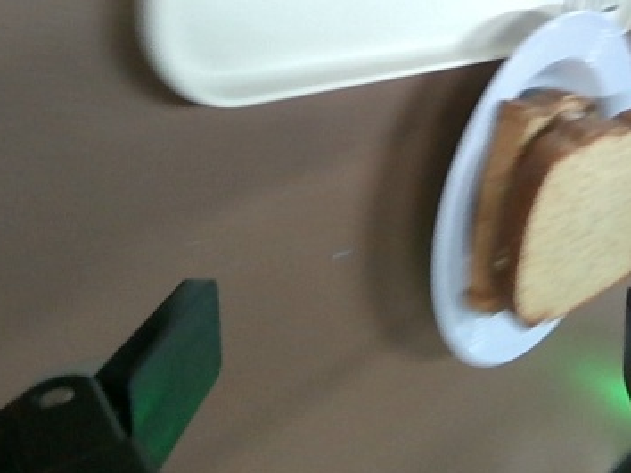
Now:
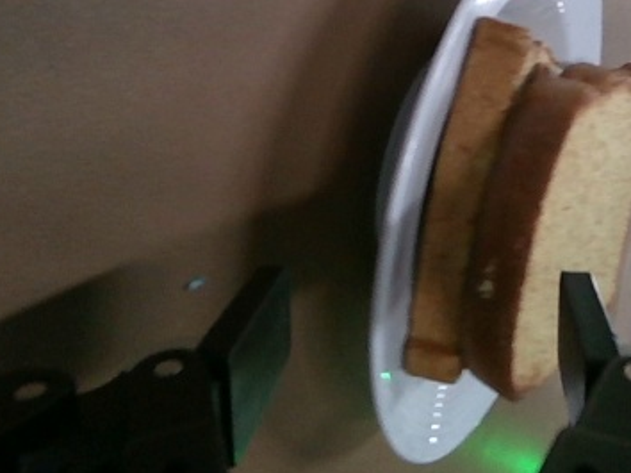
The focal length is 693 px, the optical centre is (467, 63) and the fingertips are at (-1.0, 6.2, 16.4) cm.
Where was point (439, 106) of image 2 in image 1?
[474, 156]
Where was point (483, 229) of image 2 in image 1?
[501, 229]
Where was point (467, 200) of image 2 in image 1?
[494, 210]
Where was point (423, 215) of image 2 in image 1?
[473, 216]
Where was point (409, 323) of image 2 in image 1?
[464, 277]
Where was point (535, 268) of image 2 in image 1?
[530, 254]
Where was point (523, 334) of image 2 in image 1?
[528, 290]
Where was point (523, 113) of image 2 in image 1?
[526, 160]
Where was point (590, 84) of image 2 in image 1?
[572, 140]
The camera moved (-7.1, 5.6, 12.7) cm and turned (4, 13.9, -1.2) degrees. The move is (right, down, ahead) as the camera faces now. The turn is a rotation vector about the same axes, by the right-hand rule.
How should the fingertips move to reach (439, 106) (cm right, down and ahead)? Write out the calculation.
In image 1: (474, 156)
Lens distortion: small
With the camera's turn undone = (474, 156) rotated by (-4, -13.9, 1.2) degrees = (299, 208)
Shift in x = 299 − 439 = -140 px
Pixels from centre = 299 − 467 = -168 px
Depth = (focal length × move right − pixels from centre × move ahead) ÷ shift = (693 × (-7.1) − (-168) × 12.7) ÷ (-140) = (-4920.3 − (-2133.6)) ÷ (-140) = -2786.7 ÷ (-140) = 19.9 cm
Right of the camera = (x − centre x) × depth ÷ focal length = (439 − 467) × 19.9 ÷ 693 = -0.8 cm
Down from the camera = (y − centre y) × depth ÷ focal length = (106 − 63) × 19.9 ÷ 693 = 1.2 cm
From the fingertips = (right, down, depth) − fingertips = (-0.8, 1.2, 19.9) − (-1.0, 6.2, 16.4) = (0.2, -5.0, 3.5) cm
Would the fingertips close on that exact spot? no
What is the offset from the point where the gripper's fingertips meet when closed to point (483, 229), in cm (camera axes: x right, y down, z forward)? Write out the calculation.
In image 1: (501, 229)
Lens distortion: small
With the camera's turn undone = (501, 229) rotated by (-4, -13.9, 1.2) degrees = (326, 284)
Shift in x = 326 − 483 = -157 px
Pixels from centre = 326 − 467 = -141 px
Depth = (focal length × move right − pixels from centre × move ahead) ÷ shift = (693 × (-7.1) − (-141) × 12.7) ÷ (-157) = (-4920.3 − (-1790.7)) ÷ (-157) = -3129.6 ÷ (-157) = 19.9 cm
Right of the camera = (x − centre x) × depth ÷ focal length = (483 − 467) × 19.9 ÷ 693 = 0.5 cm
Down from the camera = (y − centre y) × depth ÷ focal length = (229 − 63) × 19.9 ÷ 693 = 4.8 cm
From the fingertips = (right, down, depth) − fingertips = (0.5, 4.8, 19.9) − (-1.0, 6.2, 16.4) = (1.5, -1.4, 3.5) cm
Would the fingertips close on that exact spot? no
